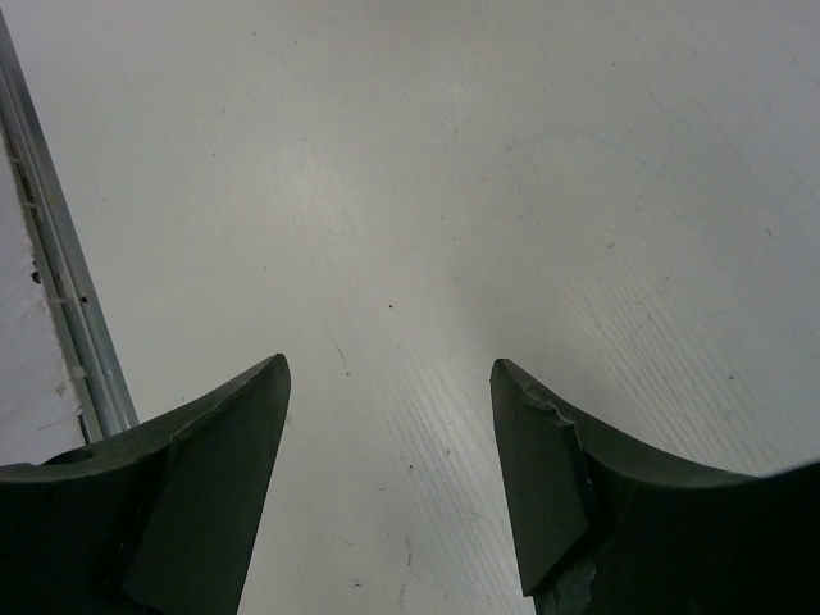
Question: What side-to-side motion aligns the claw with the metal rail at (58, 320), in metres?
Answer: Best guess: 0.263 m left.

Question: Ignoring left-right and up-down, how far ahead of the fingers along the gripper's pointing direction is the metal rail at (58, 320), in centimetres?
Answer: 15.2 cm along the approach axis.

